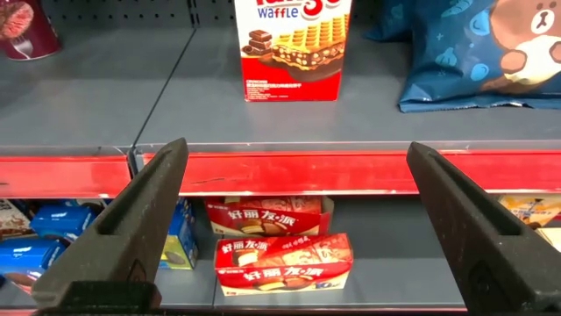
distance to the surface at (95, 212) minus distance to the wafer box at (294, 48)	285 mm
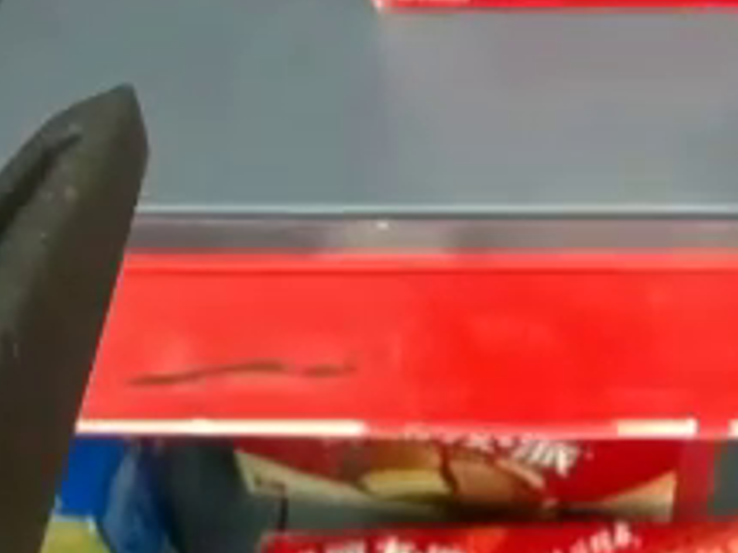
distance to the surface at (262, 461) minus distance to the surface at (581, 540)	135 mm
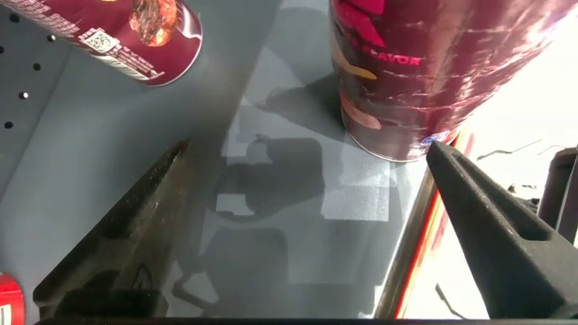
distance to the surface at (200, 232) minus distance to the red strip at (433, 236)	32 mm
